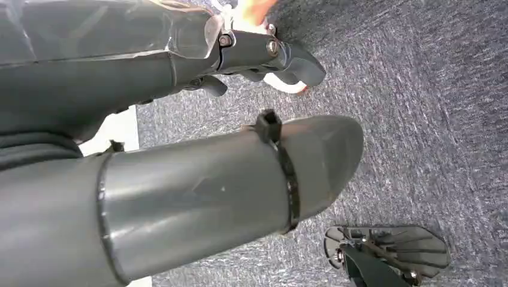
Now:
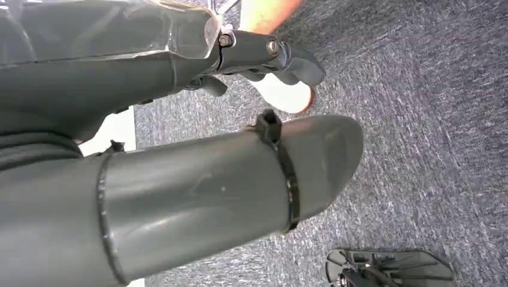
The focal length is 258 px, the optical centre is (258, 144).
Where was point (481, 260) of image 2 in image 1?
[474, 234]
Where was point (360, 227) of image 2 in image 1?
[358, 204]
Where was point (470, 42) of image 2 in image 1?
[472, 17]
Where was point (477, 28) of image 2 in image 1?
[479, 1]
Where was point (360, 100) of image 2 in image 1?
[359, 78]
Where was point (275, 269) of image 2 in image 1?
[276, 247]
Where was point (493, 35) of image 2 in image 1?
[496, 8]
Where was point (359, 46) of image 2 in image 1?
[359, 24]
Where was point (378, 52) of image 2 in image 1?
[378, 30]
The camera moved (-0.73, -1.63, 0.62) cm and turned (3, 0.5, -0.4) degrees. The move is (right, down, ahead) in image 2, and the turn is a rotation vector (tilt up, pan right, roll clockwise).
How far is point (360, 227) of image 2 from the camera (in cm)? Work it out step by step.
Match in image 1: (358, 204)
Lens distortion: small
With the camera's turn undone = (358, 204) rotated by (-3, -0.5, 0.4) degrees = (356, 219)
Disparity in y = 219 − 227 = -8 px, too small to triangulate
Depth by eye ≈ 57.2 cm
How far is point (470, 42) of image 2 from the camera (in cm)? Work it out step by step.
Match in image 1: (472, 17)
Lens distortion: small
With the camera's turn undone = (472, 17) rotated by (-3, -0.5, 0.4) degrees = (464, 36)
Disparity in x = 464 − 470 = -6 px, too small to triangulate
Depth by eye ≈ 48.7 cm
